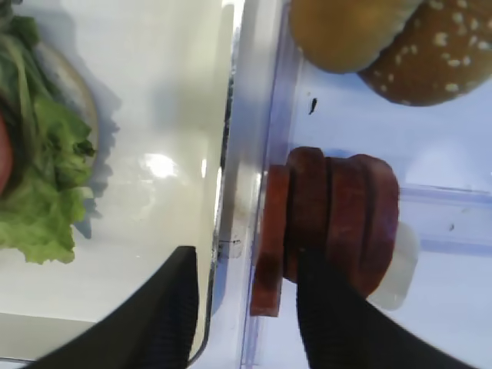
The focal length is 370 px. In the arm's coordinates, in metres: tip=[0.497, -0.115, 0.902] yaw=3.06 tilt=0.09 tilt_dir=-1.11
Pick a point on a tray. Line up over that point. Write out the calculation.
Tray: pixel (177, 223)
Where the gripper would land: (253, 188)
Error right in the picture ≈ -0.041 m
Error up in the picture ≈ -0.020 m
Picture right, in the arm's axes = (cos(yaw), sin(yaw)) = (cos(3.06), sin(3.06)) = (-0.997, 0.082)
Picture up, in the arm's axes = (-sin(yaw), cos(yaw)) = (-0.082, -0.997)
Move = error right × picture right + error up × picture up = -0.041 × (-0.997, 0.082) + (-0.020) × (-0.082, -0.997) = (0.043, 0.017) m
New position = tip + move = (0.497, -0.115) + (0.043, 0.017) = (0.540, -0.098) m
Length of the move = √(0.043² + 0.017²) = 0.046 m
Lined up before the move (within 0.02 m)? 0.046 ≥ 0.02, so no
